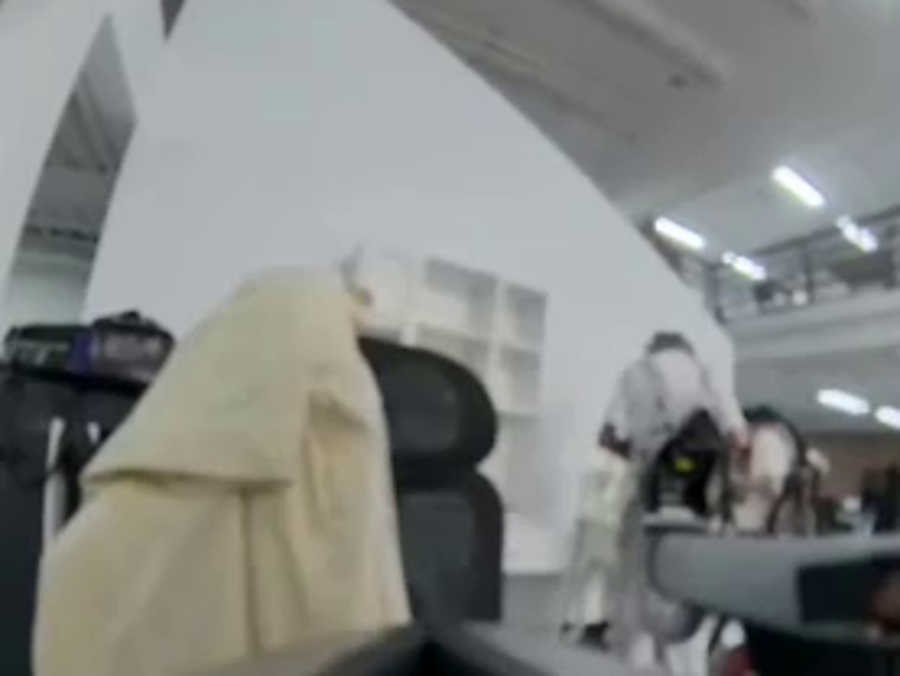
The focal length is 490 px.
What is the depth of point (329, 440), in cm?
34.9
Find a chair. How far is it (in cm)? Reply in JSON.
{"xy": [450, 479], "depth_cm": 60.8}
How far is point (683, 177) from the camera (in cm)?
540.2
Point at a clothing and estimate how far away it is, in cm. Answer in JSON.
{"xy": [232, 492], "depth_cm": 30.8}
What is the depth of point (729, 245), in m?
5.405
